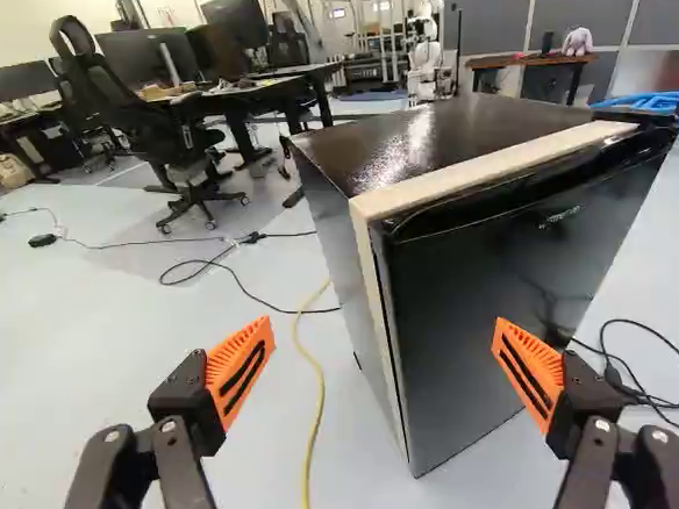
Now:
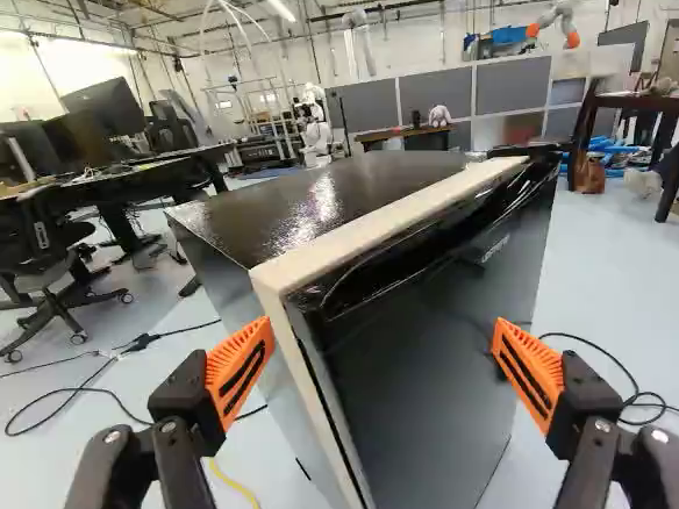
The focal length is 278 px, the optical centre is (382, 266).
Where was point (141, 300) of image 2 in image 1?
[254, 204]
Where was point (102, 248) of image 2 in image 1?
[228, 154]
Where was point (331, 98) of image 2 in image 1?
[450, 11]
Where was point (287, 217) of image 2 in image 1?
[383, 156]
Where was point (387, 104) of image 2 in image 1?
[516, 21]
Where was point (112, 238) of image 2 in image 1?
[235, 146]
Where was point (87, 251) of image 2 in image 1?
[218, 155]
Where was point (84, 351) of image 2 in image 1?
[213, 236]
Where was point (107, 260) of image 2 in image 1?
[231, 166]
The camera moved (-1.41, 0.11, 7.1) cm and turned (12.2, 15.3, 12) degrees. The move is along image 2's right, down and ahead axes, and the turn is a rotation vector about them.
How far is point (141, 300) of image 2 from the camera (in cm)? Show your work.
Match in image 1: (254, 204)
Lens distortion: small
With the camera's turn undone = (254, 204) rotated by (-12.2, -15.3, -12) degrees = (146, 299)
Parallax in x = 146 - 141 = 5 px, too small to triangulate
Depth: about 185.5 cm
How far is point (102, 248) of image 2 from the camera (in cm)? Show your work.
Match in image 1: (228, 154)
Lens distortion: small
With the camera's turn undone = (228, 154) rotated by (-12.2, -15.3, -12) degrees = (106, 249)
Parallax in x = 106 - 102 = 4 px, too small to triangulate
Depth: about 282.5 cm
